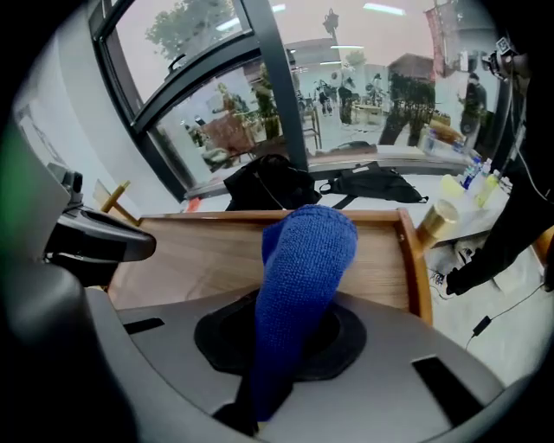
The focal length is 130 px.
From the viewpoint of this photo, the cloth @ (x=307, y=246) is 2.3 inches away.
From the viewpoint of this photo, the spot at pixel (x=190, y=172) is 35.9 inches away.
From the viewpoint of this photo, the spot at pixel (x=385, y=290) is 3.2 inches away.
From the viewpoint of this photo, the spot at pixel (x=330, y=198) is 21.4 inches away.
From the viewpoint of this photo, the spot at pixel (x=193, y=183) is 37.2 inches away.
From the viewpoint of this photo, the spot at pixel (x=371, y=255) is 4.0 inches away.
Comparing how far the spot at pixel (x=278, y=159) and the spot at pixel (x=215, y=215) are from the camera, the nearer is the spot at pixel (x=215, y=215).
